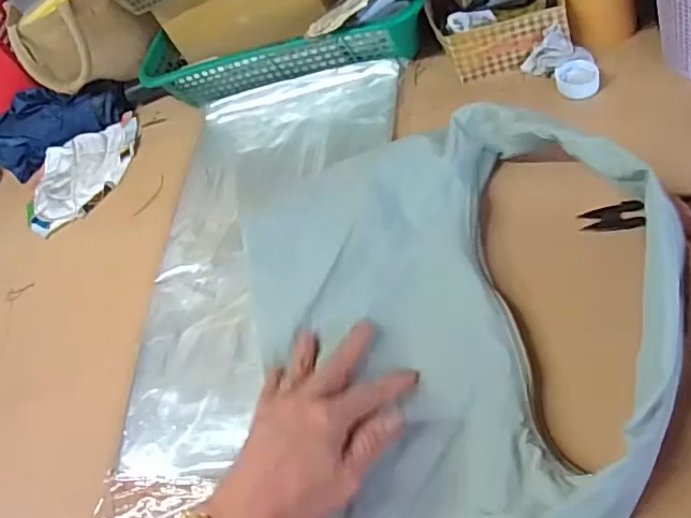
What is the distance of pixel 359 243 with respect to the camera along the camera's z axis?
510 millimetres

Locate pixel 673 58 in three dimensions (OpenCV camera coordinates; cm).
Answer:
(29.8, -20.0, 54.8)

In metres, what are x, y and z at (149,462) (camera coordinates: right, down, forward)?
(-0.166, 0.162, 0.512)

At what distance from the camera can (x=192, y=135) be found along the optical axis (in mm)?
753

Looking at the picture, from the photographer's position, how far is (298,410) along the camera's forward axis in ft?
1.293

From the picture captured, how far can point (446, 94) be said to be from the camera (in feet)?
2.070

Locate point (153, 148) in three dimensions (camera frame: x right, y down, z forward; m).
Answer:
(-0.231, -0.137, 0.767)

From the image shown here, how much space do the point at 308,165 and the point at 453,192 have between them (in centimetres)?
17.8

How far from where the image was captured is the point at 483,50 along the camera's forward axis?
0.605 meters

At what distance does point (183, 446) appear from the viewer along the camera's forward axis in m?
0.513

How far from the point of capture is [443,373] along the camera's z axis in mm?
452

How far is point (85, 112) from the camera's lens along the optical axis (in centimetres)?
81.0

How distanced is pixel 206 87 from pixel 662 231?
0.540 meters

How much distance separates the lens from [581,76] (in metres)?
0.573
